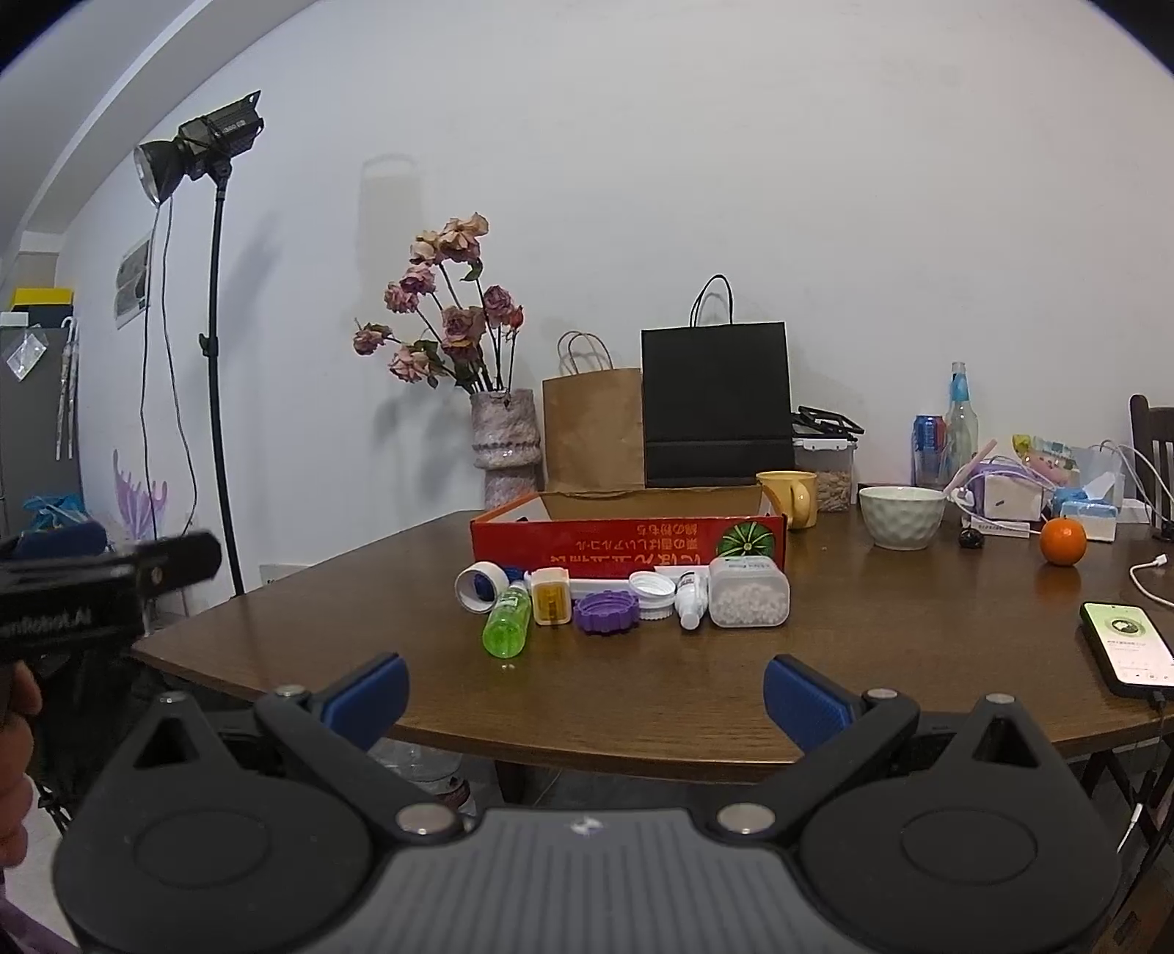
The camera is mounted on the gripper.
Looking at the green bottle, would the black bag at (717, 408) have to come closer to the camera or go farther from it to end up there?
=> closer
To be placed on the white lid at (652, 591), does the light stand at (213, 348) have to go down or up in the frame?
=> down
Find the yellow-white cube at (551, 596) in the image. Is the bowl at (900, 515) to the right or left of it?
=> right
